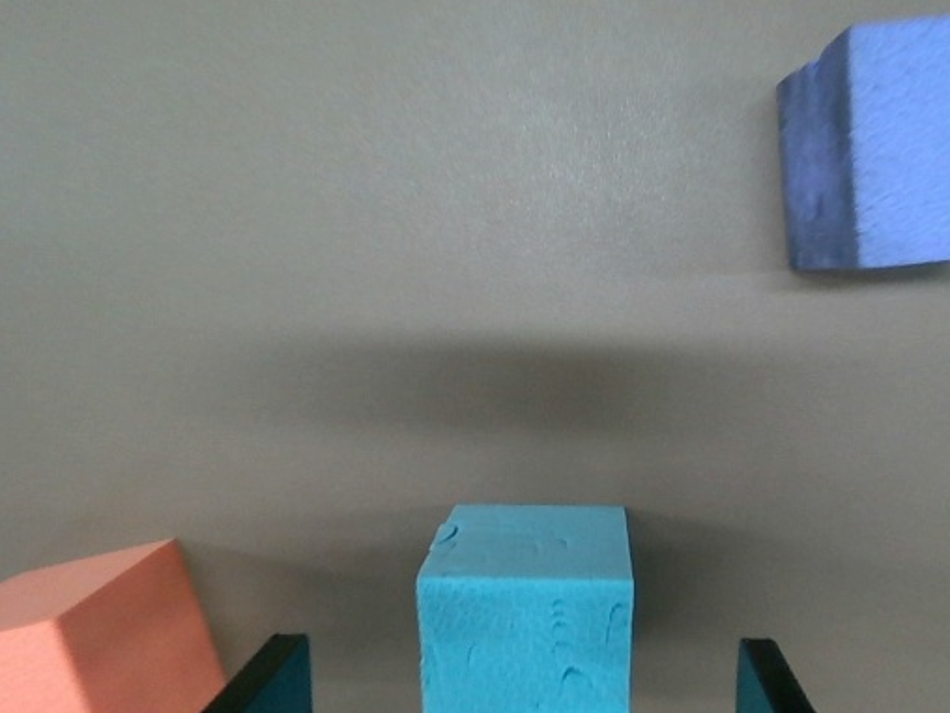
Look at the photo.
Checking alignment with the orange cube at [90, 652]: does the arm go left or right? Left!
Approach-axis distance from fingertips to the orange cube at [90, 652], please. Around 38 mm to go.
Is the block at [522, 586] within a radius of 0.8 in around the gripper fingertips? no
